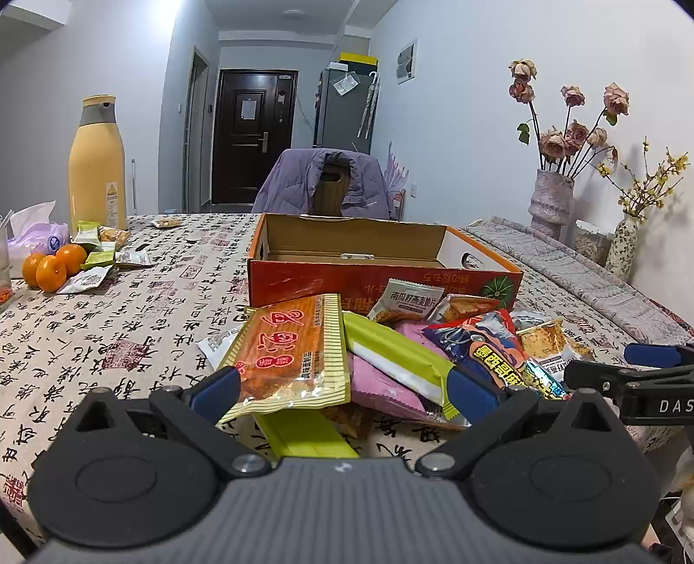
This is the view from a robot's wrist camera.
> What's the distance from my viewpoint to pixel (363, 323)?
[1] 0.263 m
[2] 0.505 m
1
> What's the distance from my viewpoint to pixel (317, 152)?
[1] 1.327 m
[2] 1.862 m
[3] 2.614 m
1
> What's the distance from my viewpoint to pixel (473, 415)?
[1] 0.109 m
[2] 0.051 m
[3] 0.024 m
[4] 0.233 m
1
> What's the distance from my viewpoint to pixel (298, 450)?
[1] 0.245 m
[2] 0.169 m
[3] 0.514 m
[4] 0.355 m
2
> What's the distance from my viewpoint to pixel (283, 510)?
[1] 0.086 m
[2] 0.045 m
2
